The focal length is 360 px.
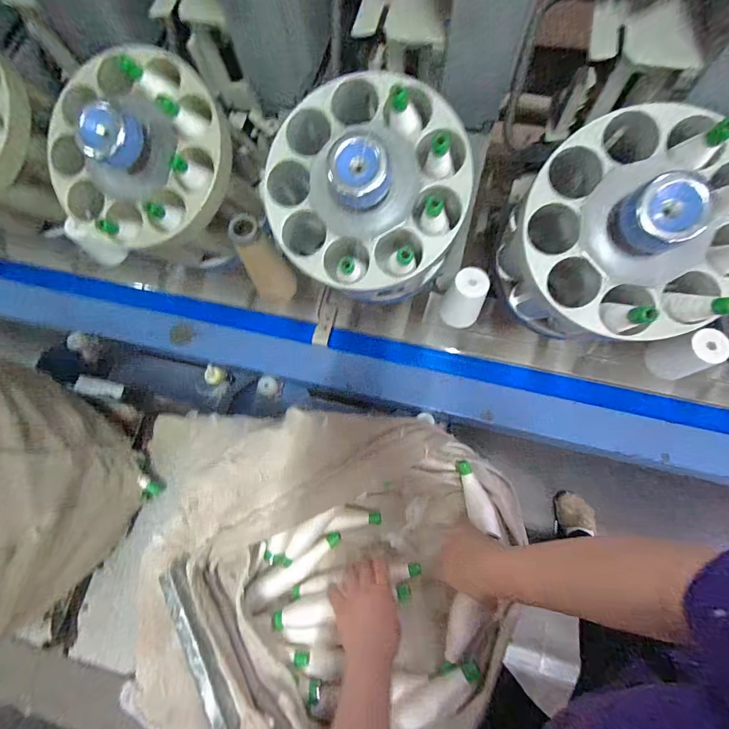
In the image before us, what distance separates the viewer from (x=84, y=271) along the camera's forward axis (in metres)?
1.026

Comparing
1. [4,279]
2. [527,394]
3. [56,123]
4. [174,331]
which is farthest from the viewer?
[4,279]

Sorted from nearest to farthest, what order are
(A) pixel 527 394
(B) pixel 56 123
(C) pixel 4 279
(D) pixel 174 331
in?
(B) pixel 56 123, (A) pixel 527 394, (D) pixel 174 331, (C) pixel 4 279

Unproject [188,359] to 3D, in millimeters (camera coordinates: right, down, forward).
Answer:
(-498, -13, 1030)

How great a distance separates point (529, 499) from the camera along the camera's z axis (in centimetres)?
105.2

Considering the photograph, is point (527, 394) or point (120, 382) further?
point (120, 382)

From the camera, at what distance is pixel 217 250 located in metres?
0.590

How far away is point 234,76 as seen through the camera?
59.8 cm

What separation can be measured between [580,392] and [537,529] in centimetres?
40.2

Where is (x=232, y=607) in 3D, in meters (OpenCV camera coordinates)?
(-0.171, 0.315, 0.471)

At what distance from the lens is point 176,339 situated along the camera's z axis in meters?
0.963

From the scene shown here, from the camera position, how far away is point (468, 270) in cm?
49.2

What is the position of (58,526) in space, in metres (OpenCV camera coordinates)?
(-0.397, 0.210, 0.472)

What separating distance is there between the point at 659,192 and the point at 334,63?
1.765 ft

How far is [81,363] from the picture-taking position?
3.343 feet

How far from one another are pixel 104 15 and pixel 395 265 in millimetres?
557

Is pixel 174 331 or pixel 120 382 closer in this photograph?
pixel 174 331

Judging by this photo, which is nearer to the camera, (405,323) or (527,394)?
(527,394)

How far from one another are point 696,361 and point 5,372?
35.79 inches

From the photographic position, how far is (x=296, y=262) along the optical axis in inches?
17.90

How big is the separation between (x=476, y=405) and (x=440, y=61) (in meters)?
0.675

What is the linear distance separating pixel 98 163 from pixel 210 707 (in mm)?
647

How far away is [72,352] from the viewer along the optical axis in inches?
39.25
